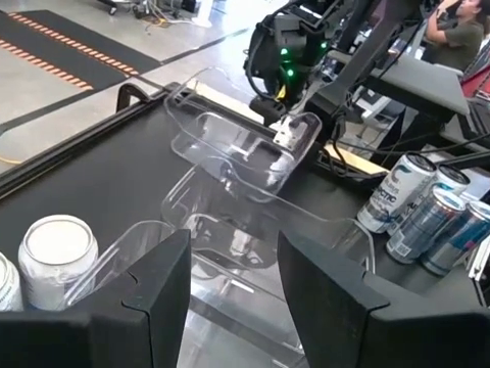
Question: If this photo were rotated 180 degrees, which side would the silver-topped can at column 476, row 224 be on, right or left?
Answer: left

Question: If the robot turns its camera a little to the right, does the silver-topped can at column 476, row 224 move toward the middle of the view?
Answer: yes

